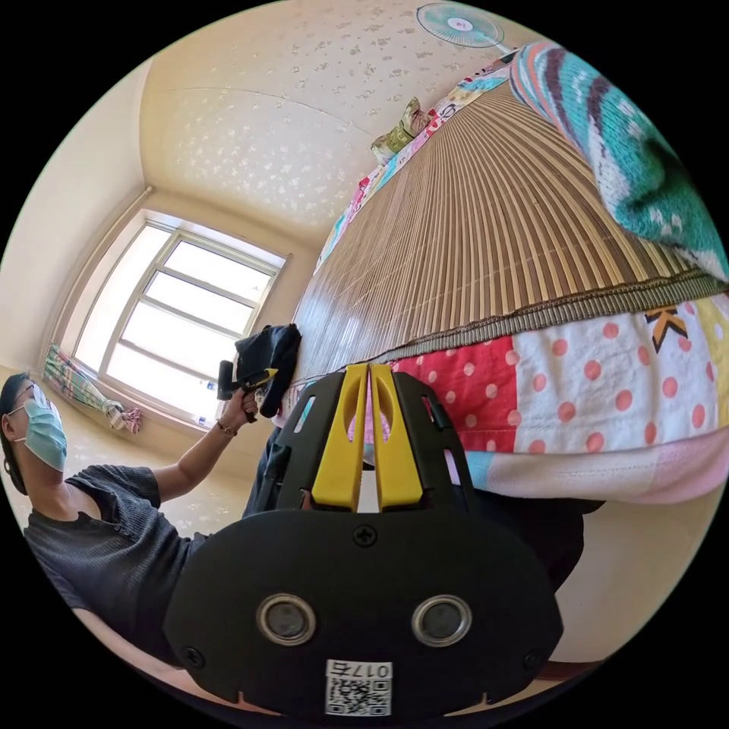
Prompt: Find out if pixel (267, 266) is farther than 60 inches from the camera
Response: Yep.

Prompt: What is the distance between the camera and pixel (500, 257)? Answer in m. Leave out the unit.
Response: 0.146

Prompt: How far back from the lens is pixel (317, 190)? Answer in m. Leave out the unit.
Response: 1.478

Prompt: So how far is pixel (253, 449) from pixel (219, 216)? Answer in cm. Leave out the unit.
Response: 248.5

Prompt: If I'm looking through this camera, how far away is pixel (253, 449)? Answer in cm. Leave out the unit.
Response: 178.7

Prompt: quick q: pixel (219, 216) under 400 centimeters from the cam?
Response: Yep.

